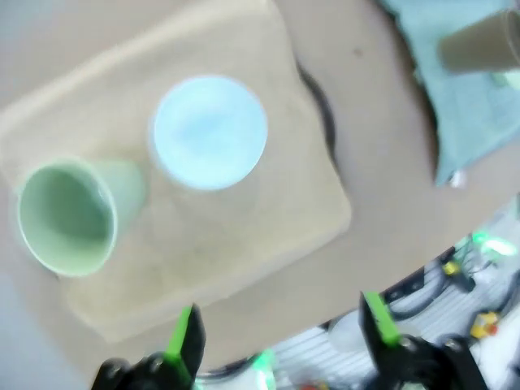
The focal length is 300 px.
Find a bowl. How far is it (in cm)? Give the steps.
Pixel: (210, 132)
Opposite edges: (151, 133), (266, 133)
Size in the image = 266 - 151 = 115 px
Real size ≈ 11.6 cm
Distance from the camera = focal length · real size / size in the image = 300 · 11.6 / 115 = 30.3 cm
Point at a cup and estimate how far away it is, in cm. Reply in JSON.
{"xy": [65, 215], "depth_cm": 23.2}
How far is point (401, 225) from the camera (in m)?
0.414
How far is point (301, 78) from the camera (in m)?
0.319
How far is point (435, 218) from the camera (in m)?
0.425
